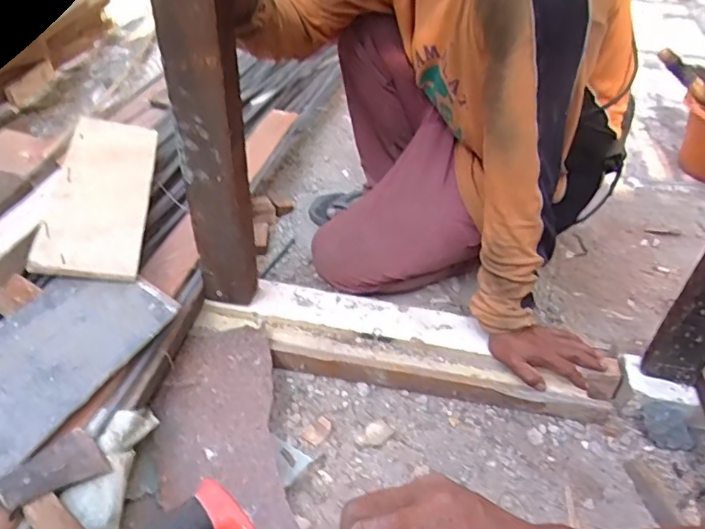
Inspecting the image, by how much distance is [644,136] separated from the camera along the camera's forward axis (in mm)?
1499

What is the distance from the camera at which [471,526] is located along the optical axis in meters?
0.288

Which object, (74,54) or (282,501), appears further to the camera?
(74,54)

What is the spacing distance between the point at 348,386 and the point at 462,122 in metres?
0.427

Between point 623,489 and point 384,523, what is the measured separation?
607 mm

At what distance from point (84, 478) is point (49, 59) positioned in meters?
1.122

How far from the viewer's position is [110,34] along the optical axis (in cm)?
165.4

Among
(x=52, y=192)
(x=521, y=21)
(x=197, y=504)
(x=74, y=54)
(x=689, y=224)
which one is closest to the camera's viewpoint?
(x=197, y=504)

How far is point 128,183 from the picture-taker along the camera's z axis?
0.913m

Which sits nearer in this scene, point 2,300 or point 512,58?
point 512,58

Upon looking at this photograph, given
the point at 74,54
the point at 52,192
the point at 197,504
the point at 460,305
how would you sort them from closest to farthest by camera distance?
the point at 197,504 < the point at 52,192 < the point at 460,305 < the point at 74,54

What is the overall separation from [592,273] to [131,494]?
865mm

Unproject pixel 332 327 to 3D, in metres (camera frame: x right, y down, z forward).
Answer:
(-0.030, 0.097, 0.864)

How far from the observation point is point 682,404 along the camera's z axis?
0.793 meters

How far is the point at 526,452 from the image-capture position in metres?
0.793

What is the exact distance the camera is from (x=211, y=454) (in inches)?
29.22

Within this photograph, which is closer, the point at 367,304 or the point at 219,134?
the point at 219,134

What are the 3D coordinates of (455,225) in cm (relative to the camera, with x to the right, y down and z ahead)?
(16.4, -6.2, 88.4)

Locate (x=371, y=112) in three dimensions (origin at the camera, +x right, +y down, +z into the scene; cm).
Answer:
(3.3, -26.0, 95.6)

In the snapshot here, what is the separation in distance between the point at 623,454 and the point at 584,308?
28.6cm

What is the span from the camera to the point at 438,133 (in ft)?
2.886

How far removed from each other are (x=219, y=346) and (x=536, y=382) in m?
0.466

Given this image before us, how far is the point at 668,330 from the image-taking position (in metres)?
0.752
